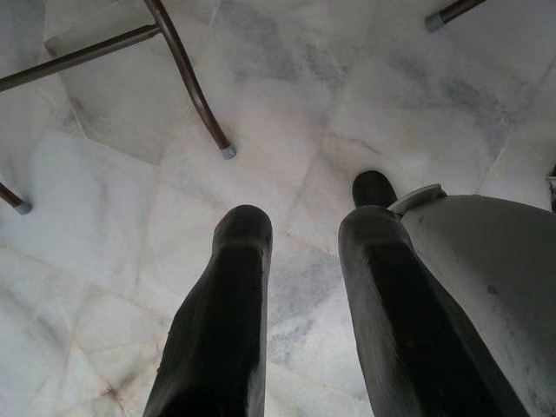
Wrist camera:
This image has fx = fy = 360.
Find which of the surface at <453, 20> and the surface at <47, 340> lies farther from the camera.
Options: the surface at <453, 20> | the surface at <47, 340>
the surface at <47, 340>
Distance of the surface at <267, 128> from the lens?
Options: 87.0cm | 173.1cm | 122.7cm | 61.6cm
61.6cm
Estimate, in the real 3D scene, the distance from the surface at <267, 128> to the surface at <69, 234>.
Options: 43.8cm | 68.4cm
43.8cm
